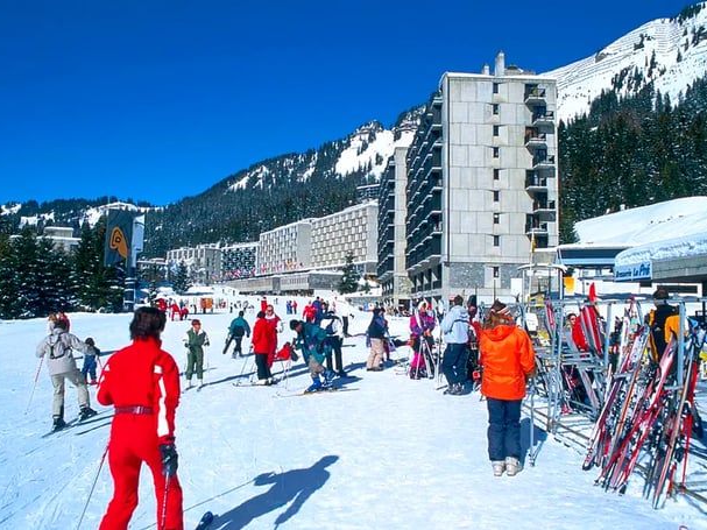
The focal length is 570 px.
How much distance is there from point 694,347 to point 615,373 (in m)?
1.10

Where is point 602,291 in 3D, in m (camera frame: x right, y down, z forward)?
(22.28, 2.40, 51.23)

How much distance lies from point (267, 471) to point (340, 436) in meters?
1.84

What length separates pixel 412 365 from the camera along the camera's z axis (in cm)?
1420

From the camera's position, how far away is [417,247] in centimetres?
6431

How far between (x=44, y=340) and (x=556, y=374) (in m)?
7.83

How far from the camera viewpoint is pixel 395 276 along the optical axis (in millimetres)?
77783

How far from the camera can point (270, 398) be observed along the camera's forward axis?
1138 cm

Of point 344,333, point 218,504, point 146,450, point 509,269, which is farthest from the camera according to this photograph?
point 509,269

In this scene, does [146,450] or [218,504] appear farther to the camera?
[218,504]

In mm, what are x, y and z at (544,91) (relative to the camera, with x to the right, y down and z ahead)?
(16875, -15337, 50508)

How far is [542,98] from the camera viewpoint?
5016 centimetres

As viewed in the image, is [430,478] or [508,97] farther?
[508,97]

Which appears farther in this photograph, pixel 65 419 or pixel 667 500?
pixel 65 419

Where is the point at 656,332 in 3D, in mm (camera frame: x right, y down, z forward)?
(3929, 877, 7451)

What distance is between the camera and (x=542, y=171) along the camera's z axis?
50314mm

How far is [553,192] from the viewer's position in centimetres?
4993

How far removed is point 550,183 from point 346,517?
161 ft

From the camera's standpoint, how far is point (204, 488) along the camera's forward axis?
581 cm

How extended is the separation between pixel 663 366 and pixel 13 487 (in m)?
6.87

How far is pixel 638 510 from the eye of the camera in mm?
5120

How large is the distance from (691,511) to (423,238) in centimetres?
5471

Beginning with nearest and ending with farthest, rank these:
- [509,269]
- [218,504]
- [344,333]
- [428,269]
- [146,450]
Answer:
1. [146,450]
2. [218,504]
3. [344,333]
4. [509,269]
5. [428,269]
